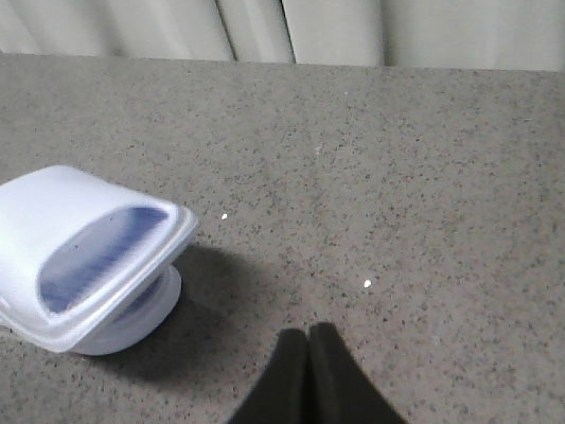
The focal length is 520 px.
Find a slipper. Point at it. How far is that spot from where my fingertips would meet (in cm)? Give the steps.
Where the fingertips would meet: pixel (312, 365), depth ≈ 11.7 cm
Slipper: pixel (70, 250), depth ≈ 24.9 cm
Ahead = object depth − fingertip depth = 24.9 − 11.7 = 13.2 cm
Right of the fingertips ≈ -11.5 cm
Down from the fingertips ≈ -1.9 cm
Distance = √(ahead² + right² + down²) = √(13.2² + (-11.5)² + (-1.9)²) = 17.6 cm
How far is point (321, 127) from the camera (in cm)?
46.0
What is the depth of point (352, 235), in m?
0.359
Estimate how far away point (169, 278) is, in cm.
33.7
